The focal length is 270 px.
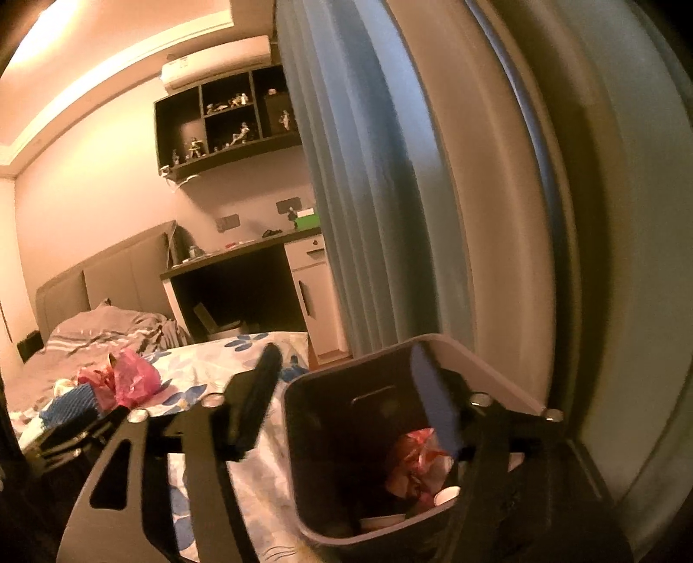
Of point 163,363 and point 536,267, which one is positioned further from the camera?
point 163,363

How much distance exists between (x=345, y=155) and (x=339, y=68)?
0.26 meters

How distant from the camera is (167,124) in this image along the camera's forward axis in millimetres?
1360

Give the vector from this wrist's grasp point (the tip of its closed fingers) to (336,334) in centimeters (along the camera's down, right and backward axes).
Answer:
(25.6, -5.1, -138.4)

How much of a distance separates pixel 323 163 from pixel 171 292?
1056 millimetres

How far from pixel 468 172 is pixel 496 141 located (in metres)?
0.08

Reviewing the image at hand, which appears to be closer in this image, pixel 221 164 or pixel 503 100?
pixel 503 100

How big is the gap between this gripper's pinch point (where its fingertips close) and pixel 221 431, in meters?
0.08

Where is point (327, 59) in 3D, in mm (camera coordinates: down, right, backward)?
(-648, -53, -570)

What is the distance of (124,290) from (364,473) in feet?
6.24

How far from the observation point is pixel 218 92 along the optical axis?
136.4 centimetres

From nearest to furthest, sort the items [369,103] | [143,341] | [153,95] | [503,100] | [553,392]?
[503,100] → [553,392] → [369,103] → [143,341] → [153,95]

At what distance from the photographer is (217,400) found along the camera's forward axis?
71mm

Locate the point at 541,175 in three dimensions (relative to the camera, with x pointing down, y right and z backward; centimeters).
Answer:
(-10.4, 18.8, -19.1)

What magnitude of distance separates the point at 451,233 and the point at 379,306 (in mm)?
368

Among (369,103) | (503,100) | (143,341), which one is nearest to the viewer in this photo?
(503,100)

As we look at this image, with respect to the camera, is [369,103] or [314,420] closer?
[314,420]

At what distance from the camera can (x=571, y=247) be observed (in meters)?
0.19

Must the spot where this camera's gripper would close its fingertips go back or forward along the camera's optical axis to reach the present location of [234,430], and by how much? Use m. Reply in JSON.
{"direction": "back", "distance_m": 0.067}

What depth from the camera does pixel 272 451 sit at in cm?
24.1

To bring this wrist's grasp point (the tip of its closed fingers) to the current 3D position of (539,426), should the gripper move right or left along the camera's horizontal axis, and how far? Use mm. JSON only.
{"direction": "right", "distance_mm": 60}

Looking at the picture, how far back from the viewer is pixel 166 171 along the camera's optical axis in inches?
51.55

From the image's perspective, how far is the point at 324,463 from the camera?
0.27 meters

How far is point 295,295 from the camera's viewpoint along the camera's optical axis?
1.48m

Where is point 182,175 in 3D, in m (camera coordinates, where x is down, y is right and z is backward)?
(-0.735, -1.104, -1.463)

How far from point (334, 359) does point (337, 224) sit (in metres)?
0.83

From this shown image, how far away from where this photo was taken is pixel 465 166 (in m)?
0.32
